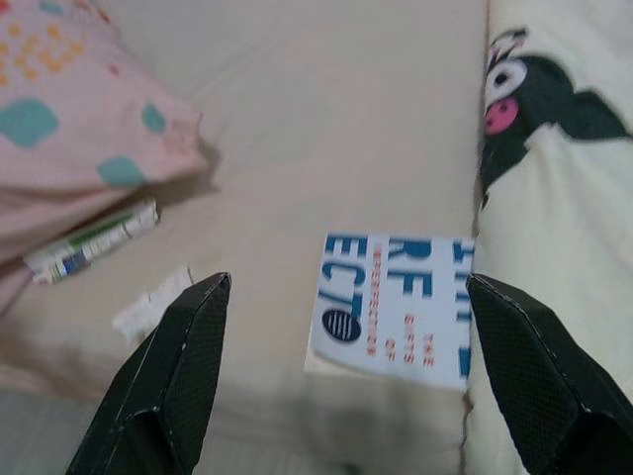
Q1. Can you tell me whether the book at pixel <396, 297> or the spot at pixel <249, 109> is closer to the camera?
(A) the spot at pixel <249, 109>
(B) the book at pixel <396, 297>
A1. (B)

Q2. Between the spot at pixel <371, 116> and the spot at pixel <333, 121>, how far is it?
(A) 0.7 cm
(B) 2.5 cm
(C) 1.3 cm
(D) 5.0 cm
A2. (D)

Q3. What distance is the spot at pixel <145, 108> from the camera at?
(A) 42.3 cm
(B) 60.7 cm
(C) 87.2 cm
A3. (A)

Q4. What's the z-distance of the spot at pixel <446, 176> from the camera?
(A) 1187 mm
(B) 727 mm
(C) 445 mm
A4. (C)

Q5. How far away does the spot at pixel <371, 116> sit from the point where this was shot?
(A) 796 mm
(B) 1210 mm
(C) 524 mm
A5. (C)

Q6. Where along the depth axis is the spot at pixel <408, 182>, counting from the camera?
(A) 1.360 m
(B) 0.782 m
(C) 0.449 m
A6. (C)

